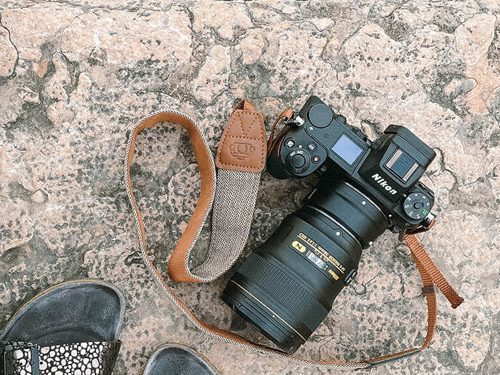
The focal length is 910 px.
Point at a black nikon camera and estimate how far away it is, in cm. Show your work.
Position in the image: (328, 218)
Opposite edges: (259, 329), (388, 125)
Apparent span = √((388 - 259)² + (329 - 125)²) = 241 px
Actual span ≈ 18.0 cm
Depth = focal length · actual span / apparent span = 910 · 18.0 / 241 = 68.0 cm
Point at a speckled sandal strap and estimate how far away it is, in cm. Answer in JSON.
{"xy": [43, 365], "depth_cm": 72.0}
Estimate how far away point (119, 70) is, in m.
0.746
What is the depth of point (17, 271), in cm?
74.1
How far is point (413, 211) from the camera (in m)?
0.673
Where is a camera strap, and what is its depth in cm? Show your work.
Position in the image: (238, 218)
Opposite edges: (131, 141), (425, 346)
Apparent span = √((425 - 131)² + (346 - 141)²) = 358 px
Actual span ≈ 28.0 cm
Depth = focal length · actual span / apparent span = 910 · 28.0 / 358 = 71.2 cm
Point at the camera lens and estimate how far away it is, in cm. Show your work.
Position in the image: (305, 265)
Opposite edges: (253, 325), (363, 194)
Apparent span = √((363 - 253)² + (325 - 194)²) = 171 px
Actual span ≈ 12.8 cm
Depth = focal length · actual span / apparent span = 910 · 12.8 / 171 = 68.1 cm
